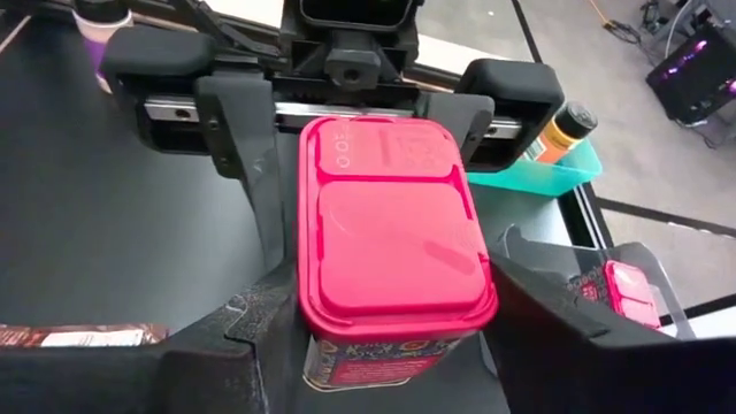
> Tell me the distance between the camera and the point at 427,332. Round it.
8 cm.
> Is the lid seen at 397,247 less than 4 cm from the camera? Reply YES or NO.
NO.
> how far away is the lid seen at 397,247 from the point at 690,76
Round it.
349 cm.
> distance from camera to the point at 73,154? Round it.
36 cm.
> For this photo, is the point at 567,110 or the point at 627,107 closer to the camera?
The point at 567,110.
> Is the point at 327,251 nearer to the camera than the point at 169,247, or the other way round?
The point at 327,251.
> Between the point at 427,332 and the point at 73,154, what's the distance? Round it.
42 cm.
